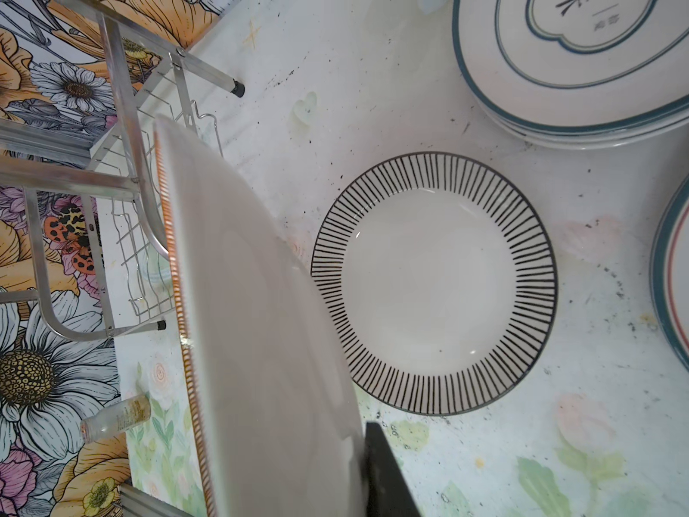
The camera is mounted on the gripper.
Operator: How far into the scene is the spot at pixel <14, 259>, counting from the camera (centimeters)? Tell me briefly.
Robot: Estimated at 56.6 centimeters.
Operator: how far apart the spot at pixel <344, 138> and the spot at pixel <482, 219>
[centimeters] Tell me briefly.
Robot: Straight line: 16.4 centimeters.
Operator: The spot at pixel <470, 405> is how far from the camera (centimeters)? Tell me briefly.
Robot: I'd say 22.0 centimeters.
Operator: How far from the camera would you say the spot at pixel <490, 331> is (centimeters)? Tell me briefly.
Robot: Somewhere near 23.6 centimeters.
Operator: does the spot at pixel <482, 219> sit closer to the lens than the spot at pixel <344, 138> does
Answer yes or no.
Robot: Yes.
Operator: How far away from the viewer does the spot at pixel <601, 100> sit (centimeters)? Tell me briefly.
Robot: Approximately 19.2 centimeters.
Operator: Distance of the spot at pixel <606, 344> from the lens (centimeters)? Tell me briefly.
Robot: 21.0 centimeters from the camera.
